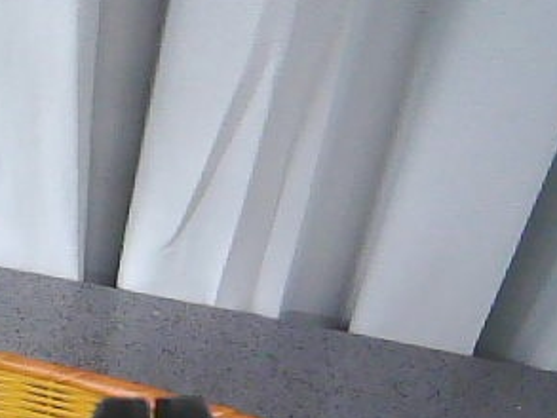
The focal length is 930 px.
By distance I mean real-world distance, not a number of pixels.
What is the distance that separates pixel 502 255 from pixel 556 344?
0.106 m

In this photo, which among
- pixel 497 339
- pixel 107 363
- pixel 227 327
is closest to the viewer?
pixel 107 363

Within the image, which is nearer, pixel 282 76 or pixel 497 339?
pixel 282 76

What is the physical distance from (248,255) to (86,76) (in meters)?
0.185

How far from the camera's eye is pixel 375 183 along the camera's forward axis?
2.296ft

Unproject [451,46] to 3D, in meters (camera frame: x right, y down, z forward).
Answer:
(0.105, -0.100, 0.607)

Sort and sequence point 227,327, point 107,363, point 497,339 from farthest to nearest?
1. point 497,339
2. point 227,327
3. point 107,363

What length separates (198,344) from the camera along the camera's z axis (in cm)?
68.3

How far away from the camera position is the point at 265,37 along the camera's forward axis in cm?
59.0

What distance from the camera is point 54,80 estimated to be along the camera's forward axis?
612 mm

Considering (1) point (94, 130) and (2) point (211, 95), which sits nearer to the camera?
(2) point (211, 95)

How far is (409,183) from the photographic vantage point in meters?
0.660

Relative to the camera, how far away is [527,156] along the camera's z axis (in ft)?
2.100

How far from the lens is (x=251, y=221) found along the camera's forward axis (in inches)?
26.90

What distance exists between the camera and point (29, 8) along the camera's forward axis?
1.924 feet

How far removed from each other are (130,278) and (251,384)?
0.128 metres

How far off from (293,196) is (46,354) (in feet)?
0.684

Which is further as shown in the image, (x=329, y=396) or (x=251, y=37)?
(x=329, y=396)

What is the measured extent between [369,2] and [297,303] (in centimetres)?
25.0

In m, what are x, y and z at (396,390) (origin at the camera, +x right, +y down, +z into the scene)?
(0.084, 0.132, 0.695)

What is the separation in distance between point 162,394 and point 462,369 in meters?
0.270

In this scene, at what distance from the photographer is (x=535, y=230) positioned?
2.322 ft

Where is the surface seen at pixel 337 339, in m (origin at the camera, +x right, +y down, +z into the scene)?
(0.044, 0.100, 0.726)
